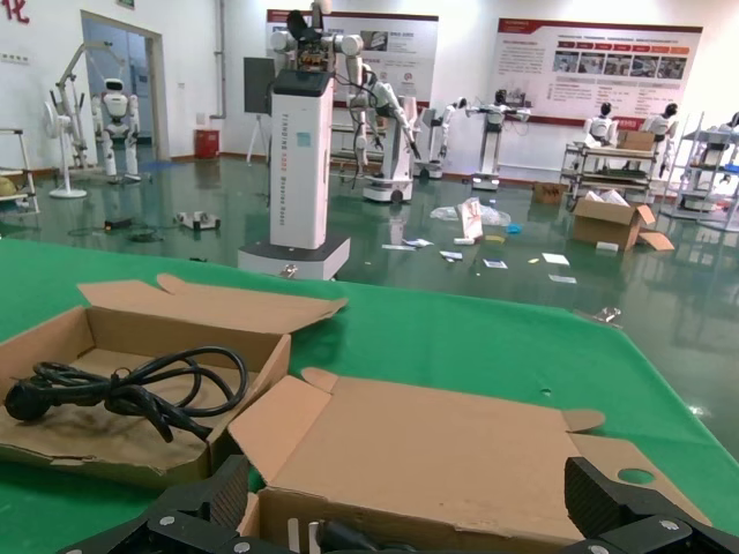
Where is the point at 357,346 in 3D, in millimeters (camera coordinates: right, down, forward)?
(-19, 87, 585)

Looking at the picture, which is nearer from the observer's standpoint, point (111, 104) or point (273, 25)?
point (111, 104)

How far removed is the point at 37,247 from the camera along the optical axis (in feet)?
2.800

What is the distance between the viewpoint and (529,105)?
20.962 ft

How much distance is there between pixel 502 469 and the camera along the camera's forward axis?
1.171ft

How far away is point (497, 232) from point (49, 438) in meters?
4.516

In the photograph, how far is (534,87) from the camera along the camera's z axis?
6316 mm

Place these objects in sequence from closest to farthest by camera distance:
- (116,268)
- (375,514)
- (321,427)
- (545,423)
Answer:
(375,514) → (321,427) → (545,423) → (116,268)

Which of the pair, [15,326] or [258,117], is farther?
[258,117]

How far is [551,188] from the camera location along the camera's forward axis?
6321 millimetres

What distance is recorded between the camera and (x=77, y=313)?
1.650 ft

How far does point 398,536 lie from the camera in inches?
10.88

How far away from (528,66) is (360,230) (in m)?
3.920

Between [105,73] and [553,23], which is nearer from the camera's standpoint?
[105,73]

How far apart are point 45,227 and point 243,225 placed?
163.3 centimetres

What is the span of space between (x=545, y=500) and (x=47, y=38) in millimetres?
6527

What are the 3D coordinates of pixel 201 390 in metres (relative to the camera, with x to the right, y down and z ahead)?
(-0.177, 0.115, 0.468)

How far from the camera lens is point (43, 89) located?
4955 mm

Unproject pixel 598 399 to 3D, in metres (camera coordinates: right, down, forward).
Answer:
(0.256, 0.136, 0.507)

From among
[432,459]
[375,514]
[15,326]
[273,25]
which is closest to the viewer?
[375,514]

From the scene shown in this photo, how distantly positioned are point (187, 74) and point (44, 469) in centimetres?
717.2

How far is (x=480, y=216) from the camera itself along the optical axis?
4.988 metres

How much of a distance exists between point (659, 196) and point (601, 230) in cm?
237.6
